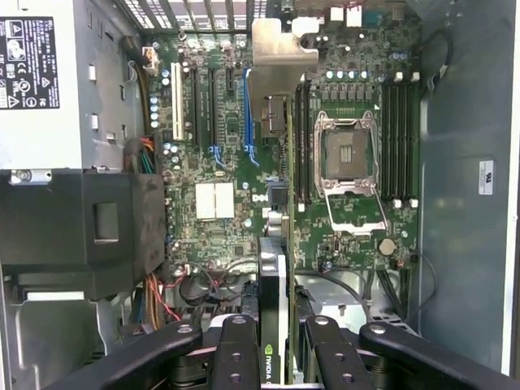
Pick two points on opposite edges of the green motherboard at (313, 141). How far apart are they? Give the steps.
True span ≈ 30.9 cm
Edges: (157, 148), (417, 138)
Span in pixels = √((417 − 157)² + (148 − 138)²) = 260 px
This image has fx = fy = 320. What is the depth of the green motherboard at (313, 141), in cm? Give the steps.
Distance = focal length × true span ÷ span in pixels = 320 × 30.9 ÷ 260 = 38.0 cm
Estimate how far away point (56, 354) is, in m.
0.305
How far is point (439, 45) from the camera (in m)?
0.341
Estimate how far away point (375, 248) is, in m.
0.393
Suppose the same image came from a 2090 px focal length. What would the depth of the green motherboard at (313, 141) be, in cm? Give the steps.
Distance = focal length × true span ÷ span in pixels = 2090 × 30.9 ÷ 260 = 248.4 cm
